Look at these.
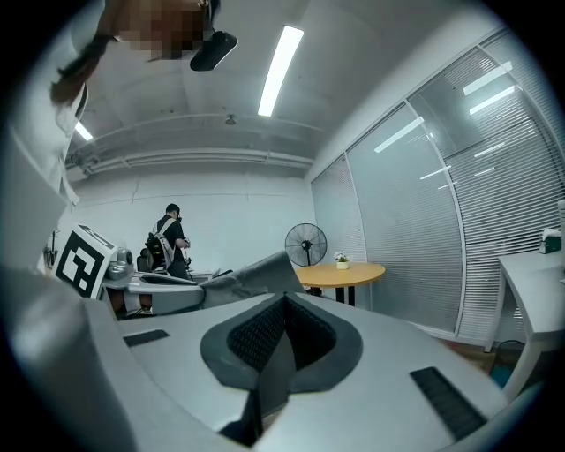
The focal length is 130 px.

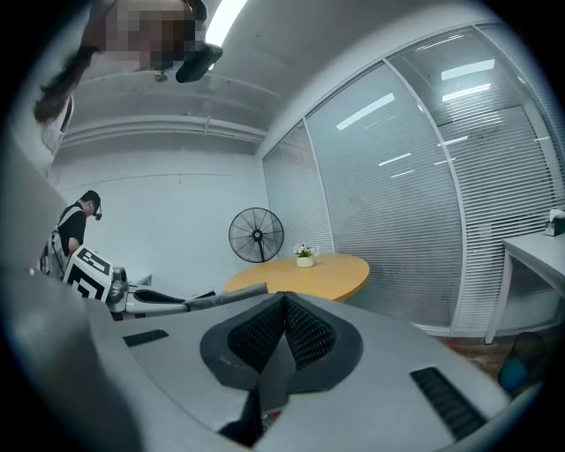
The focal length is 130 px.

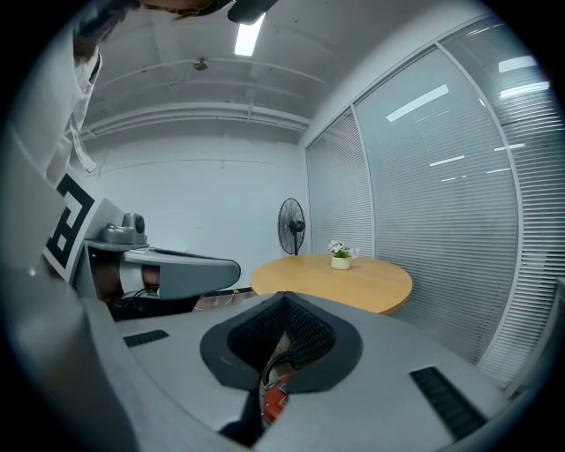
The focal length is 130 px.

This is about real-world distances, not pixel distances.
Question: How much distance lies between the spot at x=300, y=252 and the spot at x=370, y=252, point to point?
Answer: 4.1 feet

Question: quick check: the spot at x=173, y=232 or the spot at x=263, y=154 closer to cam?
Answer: The spot at x=173, y=232

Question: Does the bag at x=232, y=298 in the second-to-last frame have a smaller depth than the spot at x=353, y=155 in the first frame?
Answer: Yes

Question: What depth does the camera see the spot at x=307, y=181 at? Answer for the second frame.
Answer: 5.0 feet

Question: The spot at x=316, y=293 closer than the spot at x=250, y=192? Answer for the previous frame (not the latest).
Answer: Yes

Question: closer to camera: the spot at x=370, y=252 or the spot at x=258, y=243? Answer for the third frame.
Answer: The spot at x=370, y=252

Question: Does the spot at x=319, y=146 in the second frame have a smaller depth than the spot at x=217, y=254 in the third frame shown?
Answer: Yes

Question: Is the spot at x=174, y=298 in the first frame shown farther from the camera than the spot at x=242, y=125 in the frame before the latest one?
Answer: No

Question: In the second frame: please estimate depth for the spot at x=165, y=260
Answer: 4.9 feet

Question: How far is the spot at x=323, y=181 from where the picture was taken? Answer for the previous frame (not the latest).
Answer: 4.4 feet

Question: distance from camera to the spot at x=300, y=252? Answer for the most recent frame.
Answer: 7.3 feet

